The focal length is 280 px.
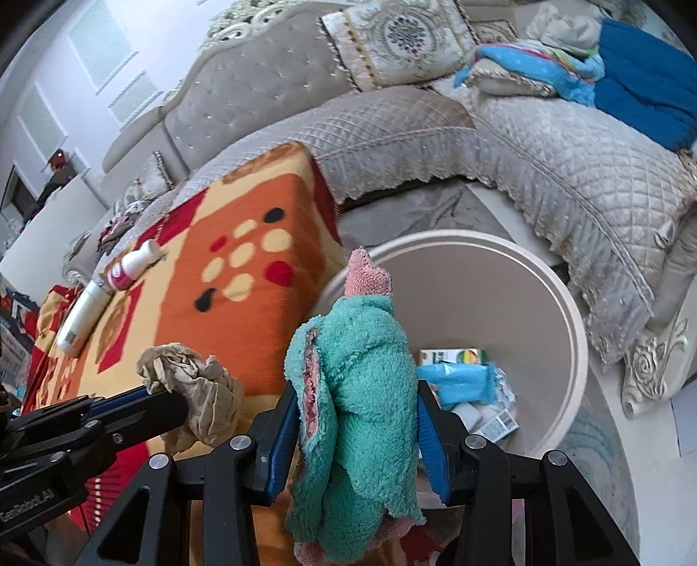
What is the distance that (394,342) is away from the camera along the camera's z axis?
0.107 metres

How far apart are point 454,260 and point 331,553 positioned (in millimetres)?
292

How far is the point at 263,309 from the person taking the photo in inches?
8.41

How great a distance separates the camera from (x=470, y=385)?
1.194 ft

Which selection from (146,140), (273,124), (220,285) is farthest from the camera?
(146,140)

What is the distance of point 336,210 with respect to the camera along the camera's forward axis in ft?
1.904

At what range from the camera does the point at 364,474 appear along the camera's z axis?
3.14 inches

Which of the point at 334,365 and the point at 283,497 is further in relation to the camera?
the point at 283,497

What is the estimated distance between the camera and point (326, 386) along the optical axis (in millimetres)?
94

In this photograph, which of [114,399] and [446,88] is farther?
[446,88]

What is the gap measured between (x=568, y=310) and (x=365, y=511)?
217 millimetres

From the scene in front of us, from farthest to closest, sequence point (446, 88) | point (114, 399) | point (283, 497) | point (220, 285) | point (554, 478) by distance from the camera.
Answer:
point (446, 88) > point (220, 285) > point (283, 497) > point (114, 399) > point (554, 478)

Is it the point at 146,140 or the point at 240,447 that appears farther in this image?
the point at 146,140

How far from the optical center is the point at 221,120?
130.7 cm

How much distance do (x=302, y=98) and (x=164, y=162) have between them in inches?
39.20

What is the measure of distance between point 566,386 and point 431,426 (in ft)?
0.541

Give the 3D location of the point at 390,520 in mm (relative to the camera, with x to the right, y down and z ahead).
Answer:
(17, 95, 84)

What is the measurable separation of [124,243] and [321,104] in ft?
4.110

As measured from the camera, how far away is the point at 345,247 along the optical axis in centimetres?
101.5

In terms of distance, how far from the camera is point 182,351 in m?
0.118

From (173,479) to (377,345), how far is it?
8.4 centimetres

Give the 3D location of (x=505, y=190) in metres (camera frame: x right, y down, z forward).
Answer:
(0.523, -0.327, 0.821)

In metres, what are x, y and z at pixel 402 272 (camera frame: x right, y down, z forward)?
(0.062, -0.012, 0.326)
